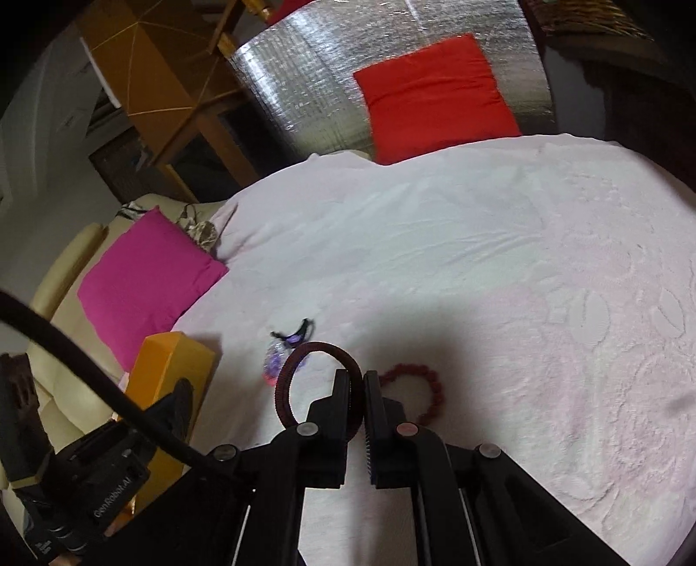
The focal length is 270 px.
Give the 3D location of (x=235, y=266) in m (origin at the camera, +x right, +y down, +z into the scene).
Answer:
(-0.266, -0.091, 0.567)

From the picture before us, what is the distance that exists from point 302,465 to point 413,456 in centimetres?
3.2

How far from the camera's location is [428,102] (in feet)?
1.731

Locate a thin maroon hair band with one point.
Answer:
(300, 374)

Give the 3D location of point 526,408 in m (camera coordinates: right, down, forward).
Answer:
(0.116, 0.068, 0.142)

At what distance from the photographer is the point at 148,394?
14.53 inches

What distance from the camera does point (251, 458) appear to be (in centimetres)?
6.5

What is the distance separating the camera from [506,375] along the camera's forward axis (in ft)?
0.536

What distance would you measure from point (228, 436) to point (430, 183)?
45.1cm

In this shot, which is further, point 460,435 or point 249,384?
point 249,384

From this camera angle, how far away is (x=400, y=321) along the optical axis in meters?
0.240

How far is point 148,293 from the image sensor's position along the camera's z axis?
49.6 centimetres

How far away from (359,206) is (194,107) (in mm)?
760

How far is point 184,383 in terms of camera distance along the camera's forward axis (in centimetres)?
14.9

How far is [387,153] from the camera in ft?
2.018

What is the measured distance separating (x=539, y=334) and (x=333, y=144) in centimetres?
98.1

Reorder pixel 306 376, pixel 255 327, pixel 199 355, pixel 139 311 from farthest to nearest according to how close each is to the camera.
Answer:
pixel 139 311 > pixel 255 327 > pixel 199 355 > pixel 306 376

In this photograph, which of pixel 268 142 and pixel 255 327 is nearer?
pixel 255 327
